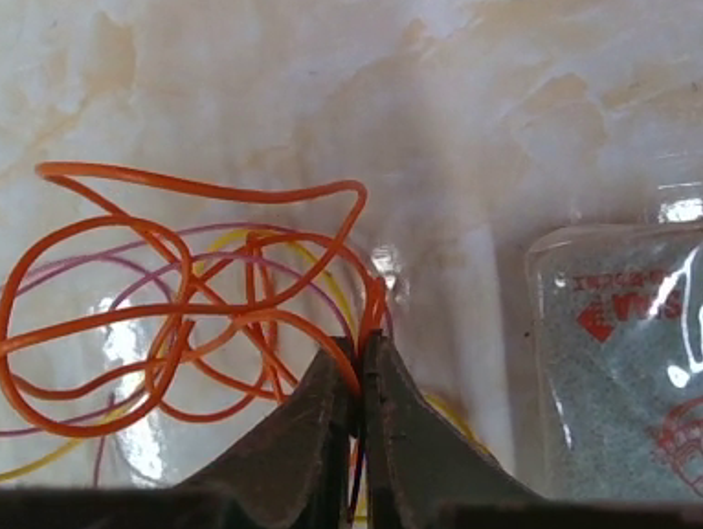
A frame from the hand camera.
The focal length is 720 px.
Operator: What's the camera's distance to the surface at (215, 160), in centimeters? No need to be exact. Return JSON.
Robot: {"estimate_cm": 18}
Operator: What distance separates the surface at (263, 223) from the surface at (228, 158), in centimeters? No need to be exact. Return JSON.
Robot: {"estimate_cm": 2}
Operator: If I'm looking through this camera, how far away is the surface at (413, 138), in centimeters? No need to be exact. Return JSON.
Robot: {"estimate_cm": 17}
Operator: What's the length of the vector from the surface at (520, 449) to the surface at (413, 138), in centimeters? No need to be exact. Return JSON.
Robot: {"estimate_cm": 8}
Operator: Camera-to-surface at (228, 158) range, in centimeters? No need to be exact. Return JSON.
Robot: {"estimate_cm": 18}
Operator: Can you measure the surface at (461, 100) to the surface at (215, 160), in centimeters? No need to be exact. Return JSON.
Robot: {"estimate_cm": 6}
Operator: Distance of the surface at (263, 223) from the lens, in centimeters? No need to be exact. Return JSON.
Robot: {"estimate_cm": 18}
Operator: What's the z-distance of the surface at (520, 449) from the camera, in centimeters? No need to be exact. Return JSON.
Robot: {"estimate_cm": 17}
